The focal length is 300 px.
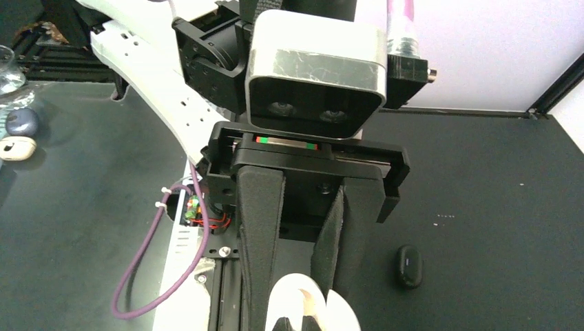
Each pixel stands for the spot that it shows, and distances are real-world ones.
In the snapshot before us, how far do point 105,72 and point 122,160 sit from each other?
27.5 centimetres

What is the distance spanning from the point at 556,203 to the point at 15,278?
2.948 feet

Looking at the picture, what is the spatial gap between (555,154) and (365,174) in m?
0.741

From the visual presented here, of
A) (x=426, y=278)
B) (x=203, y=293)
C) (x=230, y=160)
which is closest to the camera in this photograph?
(x=230, y=160)

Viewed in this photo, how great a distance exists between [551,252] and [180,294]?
60.0cm

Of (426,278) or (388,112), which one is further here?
(388,112)

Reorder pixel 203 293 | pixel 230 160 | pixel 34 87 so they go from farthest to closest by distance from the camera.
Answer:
pixel 34 87 > pixel 203 293 > pixel 230 160

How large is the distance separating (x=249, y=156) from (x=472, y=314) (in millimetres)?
464

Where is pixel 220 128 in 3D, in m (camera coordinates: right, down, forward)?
(-0.033, -0.019, 0.146)

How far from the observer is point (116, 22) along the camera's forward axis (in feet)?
1.195

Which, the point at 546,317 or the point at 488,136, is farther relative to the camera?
the point at 488,136

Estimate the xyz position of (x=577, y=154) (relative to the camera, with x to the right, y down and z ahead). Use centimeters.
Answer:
(63.1, -2.7, 64.5)

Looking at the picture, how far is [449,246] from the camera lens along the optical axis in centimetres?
48.9

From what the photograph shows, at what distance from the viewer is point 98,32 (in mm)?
364

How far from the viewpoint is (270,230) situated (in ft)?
0.424

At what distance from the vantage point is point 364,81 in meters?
0.084

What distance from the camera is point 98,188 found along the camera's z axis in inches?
19.53

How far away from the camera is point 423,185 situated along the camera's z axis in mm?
558

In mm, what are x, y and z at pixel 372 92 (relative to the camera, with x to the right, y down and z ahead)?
(24, -21, 85)

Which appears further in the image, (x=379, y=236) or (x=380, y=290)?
(x=379, y=236)

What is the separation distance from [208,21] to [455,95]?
694 millimetres

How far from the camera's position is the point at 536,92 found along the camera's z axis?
73.9 cm

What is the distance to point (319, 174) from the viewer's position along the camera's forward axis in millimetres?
135
